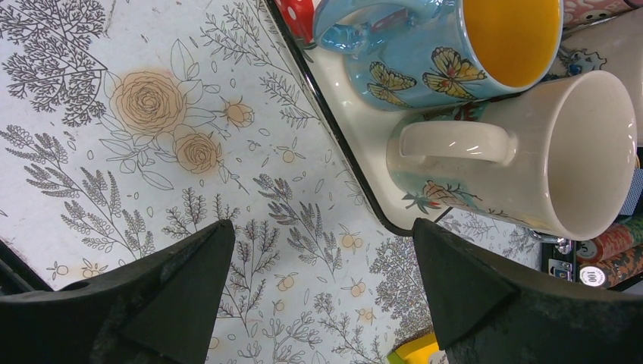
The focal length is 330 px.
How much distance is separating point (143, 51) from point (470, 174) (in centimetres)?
21.4

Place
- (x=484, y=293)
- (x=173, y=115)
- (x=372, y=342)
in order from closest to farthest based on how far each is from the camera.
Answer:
(x=484, y=293) < (x=173, y=115) < (x=372, y=342)

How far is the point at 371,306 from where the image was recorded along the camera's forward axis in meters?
0.300

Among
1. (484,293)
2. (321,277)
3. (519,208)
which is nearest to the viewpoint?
(484,293)

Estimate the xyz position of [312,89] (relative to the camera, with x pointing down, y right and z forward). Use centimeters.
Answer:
(-6.8, -0.8, 23.4)

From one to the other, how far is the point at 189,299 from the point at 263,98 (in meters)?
0.167

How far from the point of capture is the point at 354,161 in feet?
0.844

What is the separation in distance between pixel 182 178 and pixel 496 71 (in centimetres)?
21.7

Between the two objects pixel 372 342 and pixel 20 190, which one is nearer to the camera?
pixel 20 190

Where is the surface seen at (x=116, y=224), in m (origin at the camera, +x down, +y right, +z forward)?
(0.024, -0.131, 0.204)

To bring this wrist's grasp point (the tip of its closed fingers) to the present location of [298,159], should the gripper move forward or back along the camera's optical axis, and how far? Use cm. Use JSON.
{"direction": "forward", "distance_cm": 10.3}

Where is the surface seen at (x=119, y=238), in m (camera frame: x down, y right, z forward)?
(0.033, -0.130, 0.206)

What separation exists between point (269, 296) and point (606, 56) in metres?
0.282

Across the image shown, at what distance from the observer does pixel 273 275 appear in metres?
0.254

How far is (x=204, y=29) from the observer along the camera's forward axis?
21.4 cm

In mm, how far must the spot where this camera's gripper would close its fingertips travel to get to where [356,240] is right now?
141

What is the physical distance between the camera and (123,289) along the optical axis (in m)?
0.072

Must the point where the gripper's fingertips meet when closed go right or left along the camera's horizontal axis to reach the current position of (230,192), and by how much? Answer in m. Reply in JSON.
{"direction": "left", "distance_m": 0.066}

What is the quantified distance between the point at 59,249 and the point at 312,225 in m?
0.165

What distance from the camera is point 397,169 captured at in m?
0.274

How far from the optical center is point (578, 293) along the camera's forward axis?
0.215 ft

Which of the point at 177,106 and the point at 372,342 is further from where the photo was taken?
the point at 372,342

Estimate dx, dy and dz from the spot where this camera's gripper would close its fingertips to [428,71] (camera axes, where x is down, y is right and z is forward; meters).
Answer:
(-0.084, 0.060, 0.038)

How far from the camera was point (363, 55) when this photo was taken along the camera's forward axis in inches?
8.87

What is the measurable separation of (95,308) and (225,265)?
79mm

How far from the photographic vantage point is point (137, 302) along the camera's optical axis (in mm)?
74

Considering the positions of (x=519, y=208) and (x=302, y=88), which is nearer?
(x=519, y=208)
